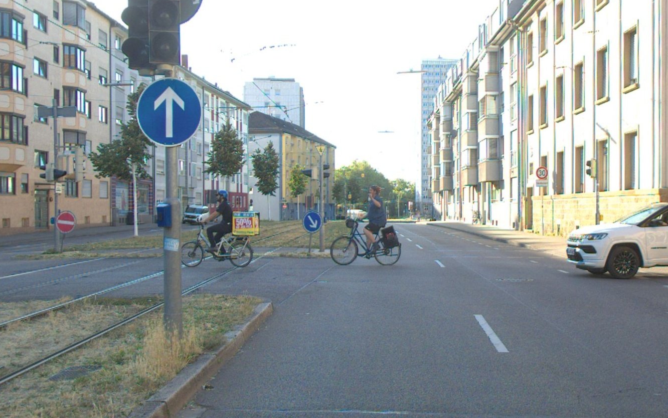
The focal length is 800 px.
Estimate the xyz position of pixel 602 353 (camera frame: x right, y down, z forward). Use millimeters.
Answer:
(2887, 1476, 8476)

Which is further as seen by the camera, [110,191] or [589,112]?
[110,191]

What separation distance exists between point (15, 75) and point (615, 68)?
110 ft

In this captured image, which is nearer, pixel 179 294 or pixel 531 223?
pixel 179 294

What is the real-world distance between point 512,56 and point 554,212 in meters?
14.2

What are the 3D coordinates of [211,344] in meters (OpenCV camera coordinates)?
(-1.17, 1.25, 7.83)

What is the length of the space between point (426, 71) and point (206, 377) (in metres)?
36.9

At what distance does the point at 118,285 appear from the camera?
15378mm

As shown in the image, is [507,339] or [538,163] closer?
[507,339]

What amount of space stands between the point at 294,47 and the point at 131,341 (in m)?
15.9

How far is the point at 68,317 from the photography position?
11.2 meters

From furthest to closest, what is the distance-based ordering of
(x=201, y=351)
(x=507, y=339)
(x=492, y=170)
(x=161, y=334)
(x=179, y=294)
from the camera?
(x=492, y=170)
(x=179, y=294)
(x=507, y=339)
(x=161, y=334)
(x=201, y=351)

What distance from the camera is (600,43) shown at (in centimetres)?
3092

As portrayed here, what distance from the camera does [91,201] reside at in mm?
60793

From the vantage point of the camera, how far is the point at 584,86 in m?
33.1

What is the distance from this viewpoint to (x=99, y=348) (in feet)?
27.6

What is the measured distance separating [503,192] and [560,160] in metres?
14.7

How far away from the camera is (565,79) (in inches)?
1413

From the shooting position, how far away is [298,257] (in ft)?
78.1

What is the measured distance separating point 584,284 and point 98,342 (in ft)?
34.2

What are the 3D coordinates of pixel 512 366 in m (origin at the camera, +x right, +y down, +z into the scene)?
(1.73, 1.46, 7.71)

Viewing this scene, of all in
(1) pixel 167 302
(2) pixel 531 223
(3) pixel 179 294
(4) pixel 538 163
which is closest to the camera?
(1) pixel 167 302

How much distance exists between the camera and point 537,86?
1636 inches
